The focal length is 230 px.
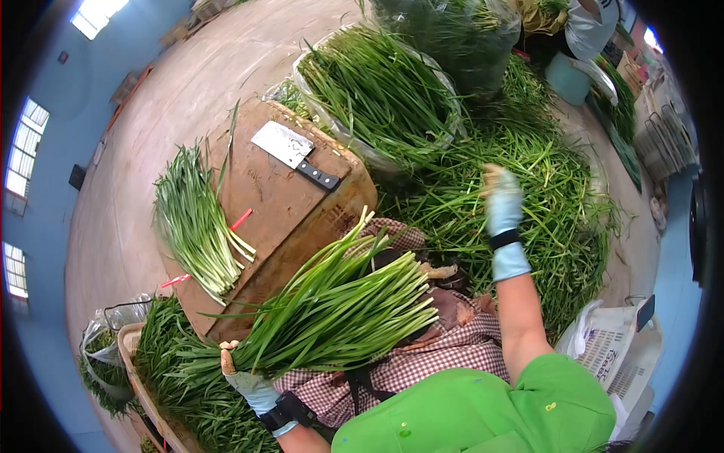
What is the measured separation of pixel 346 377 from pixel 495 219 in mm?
412

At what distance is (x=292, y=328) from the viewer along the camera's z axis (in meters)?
0.314

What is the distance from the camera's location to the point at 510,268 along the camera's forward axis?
0.990 feet

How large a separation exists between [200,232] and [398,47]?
739 mm

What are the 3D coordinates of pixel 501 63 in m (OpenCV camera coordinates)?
(0.564, -0.639, 0.584)

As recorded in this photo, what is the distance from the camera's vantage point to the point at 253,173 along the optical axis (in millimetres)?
472

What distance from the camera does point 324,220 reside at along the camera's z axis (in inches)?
18.37

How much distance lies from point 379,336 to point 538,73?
4.839 ft

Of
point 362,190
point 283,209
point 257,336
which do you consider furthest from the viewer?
point 362,190

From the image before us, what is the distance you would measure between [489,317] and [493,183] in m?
0.269

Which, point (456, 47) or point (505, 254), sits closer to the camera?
point (505, 254)

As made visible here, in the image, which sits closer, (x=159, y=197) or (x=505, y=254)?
(x=505, y=254)

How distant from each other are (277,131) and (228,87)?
3.945 ft

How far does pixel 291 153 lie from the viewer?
454 millimetres

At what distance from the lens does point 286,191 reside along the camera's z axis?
17.47 inches

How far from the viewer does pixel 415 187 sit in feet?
2.135

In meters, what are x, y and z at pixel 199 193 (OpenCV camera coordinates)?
(-0.379, -0.087, 0.464)

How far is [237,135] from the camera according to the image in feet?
1.701

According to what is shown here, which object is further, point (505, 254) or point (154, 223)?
point (154, 223)

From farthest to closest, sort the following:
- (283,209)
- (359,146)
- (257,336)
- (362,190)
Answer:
1. (359,146)
2. (362,190)
3. (283,209)
4. (257,336)

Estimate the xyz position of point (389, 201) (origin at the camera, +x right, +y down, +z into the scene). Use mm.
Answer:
(95, -78, 635)

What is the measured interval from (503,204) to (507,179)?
49 mm

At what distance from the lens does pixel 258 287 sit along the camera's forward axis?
0.449 meters
